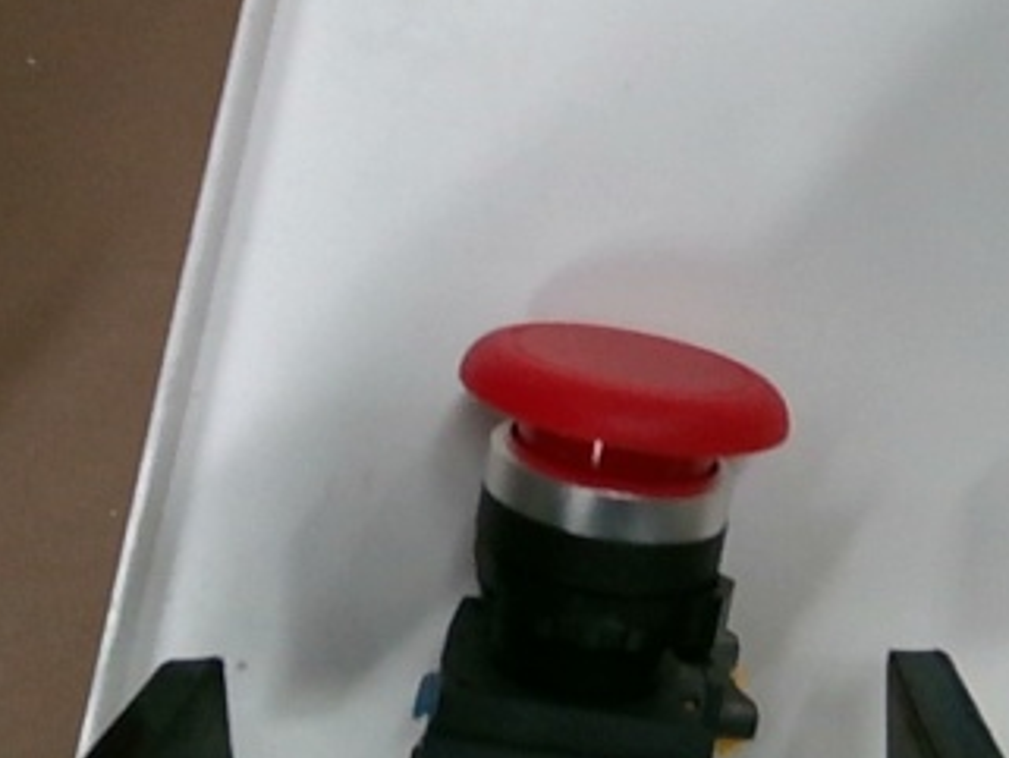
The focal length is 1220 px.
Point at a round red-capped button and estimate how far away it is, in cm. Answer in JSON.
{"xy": [617, 407], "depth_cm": 13.1}
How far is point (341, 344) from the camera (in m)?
0.163
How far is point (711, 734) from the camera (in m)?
0.139
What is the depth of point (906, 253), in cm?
16.7
